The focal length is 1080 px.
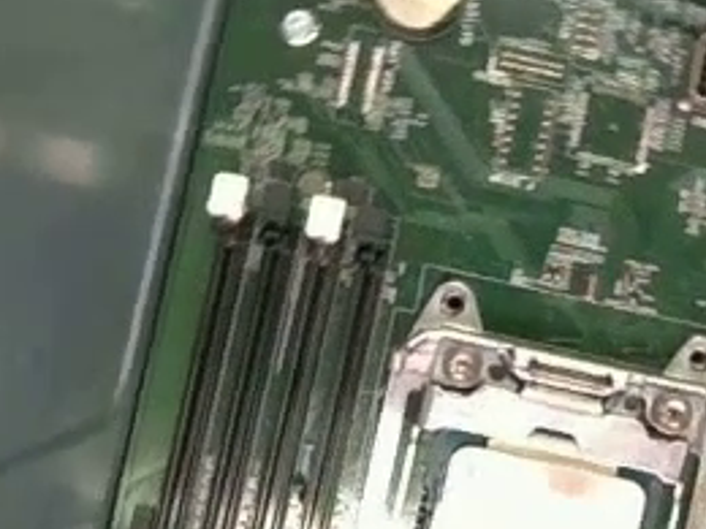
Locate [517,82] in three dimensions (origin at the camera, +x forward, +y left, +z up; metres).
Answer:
(0.235, -0.036, 0.040)

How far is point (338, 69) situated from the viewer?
0.785 ft

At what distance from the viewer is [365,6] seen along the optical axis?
23.8 cm

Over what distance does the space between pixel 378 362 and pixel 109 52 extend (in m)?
0.089

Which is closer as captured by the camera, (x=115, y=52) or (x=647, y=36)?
(x=115, y=52)

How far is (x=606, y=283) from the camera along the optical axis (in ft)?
0.764

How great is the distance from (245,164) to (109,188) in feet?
0.141

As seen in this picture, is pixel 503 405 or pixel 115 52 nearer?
pixel 115 52

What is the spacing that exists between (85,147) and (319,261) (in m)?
0.063

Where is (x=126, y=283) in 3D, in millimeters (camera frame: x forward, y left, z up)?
(229, 46, -4)

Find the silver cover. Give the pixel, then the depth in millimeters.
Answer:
(555,389), 230 millimeters

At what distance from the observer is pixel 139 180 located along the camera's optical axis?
0.221 metres

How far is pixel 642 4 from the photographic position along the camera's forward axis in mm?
231

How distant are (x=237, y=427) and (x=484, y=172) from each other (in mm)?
77

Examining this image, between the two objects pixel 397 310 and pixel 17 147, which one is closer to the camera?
pixel 17 147

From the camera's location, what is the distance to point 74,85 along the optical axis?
17.8 cm

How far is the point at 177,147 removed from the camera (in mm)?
236

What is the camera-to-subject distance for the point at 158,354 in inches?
9.60
